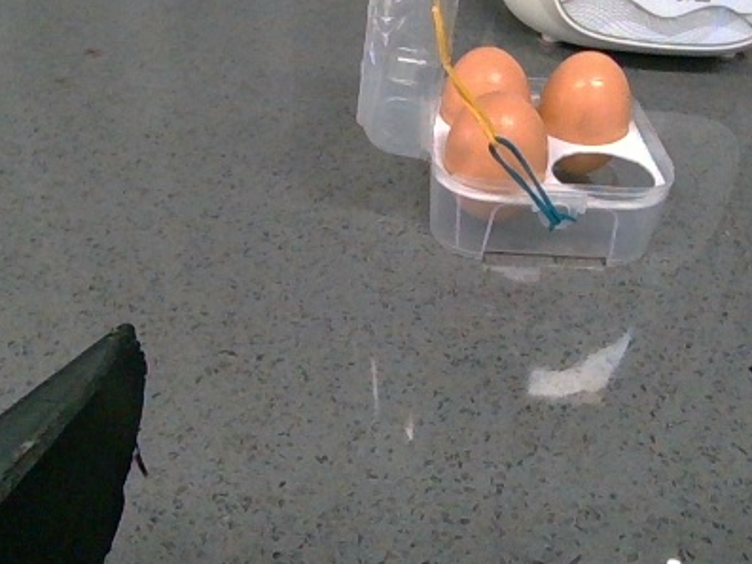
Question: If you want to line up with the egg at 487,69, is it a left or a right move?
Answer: right

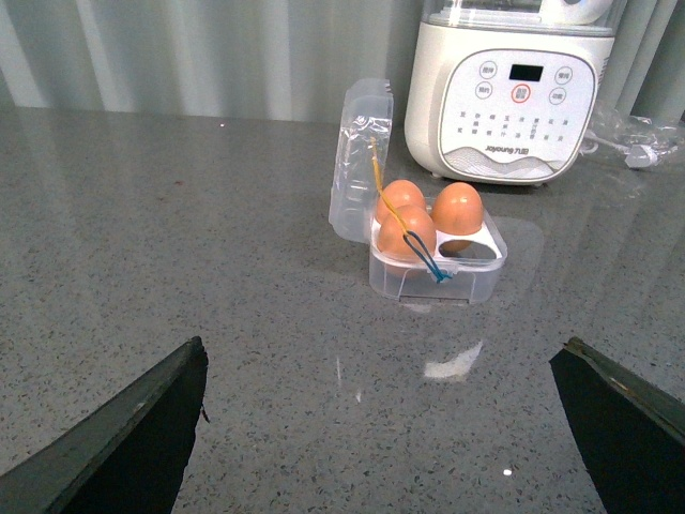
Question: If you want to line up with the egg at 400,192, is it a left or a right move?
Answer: right

